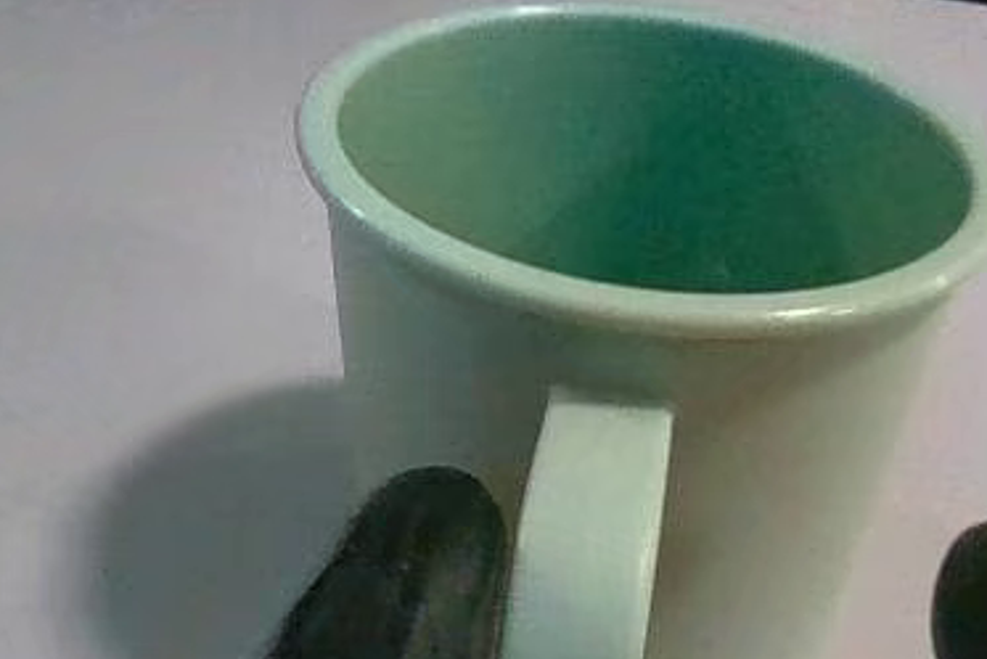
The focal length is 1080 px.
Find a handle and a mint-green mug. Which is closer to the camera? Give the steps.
Handle: pixel (578, 602), depth ~ 9.4 cm
Mint-green mug: pixel (654, 247), depth ~ 19.0 cm
Depths: 9.4 < 19.0
Closer to the camera: handle
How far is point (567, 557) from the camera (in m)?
0.096
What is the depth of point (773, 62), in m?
0.170
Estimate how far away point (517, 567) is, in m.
0.095
